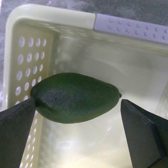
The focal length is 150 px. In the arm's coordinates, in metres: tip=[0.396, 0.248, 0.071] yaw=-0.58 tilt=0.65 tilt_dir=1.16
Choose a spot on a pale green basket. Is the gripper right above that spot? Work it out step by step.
Pale green basket: pixel (48, 21)
Where the gripper would land: (78, 101)
Gap right in the picture ~ -0.016 m
Gap up in the picture ~ 0.071 m
Picture right, in the arm's axes = (cos(yaw), sin(yaw)) = (cos(-0.58), sin(-0.58)) = (0.836, -0.548)
Picture up, in the arm's axes = (-sin(yaw), cos(yaw)) = (0.548, 0.836)
Move = gap right * picture right + gap up * picture up = -0.016 * (0.836, -0.548) + 0.071 * (0.548, 0.836) = (0.026, 0.068) m
Goal = tip + move = (0.396, 0.248) + (0.026, 0.068) = (0.422, 0.316) m
Length of the move = sqrt(0.026**2 + 0.068**2) = 0.073 m
Lined up (within 0.02 m)? 0.073 >= 0.02, so no
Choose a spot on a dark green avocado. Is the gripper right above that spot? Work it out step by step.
Dark green avocado: pixel (74, 91)
Where the gripper would land: (78, 101)
Gap right in the picture ~ -0.005 m
Gap up in the picture ~ 0.009 m
Picture right, in the arm's axes = (cos(yaw), sin(yaw)) = (cos(-0.58), sin(-0.58)) = (0.836, -0.548)
Picture up, in the arm's axes = (-sin(yaw), cos(yaw)) = (0.548, 0.836)
Move = gap right * picture right + gap up * picture up = -0.005 * (0.836, -0.548) + 0.009 * (0.548, 0.836) = (0.001, 0.010) m
Goal = tip + move = (0.396, 0.248) + (0.001, 0.010) = (0.397, 0.258) m
Length of the move = sqrt(0.001**2 + 0.010**2) = 0.010 m
Lined up (within 0.02 m)? 0.010 < 0.02, so yes
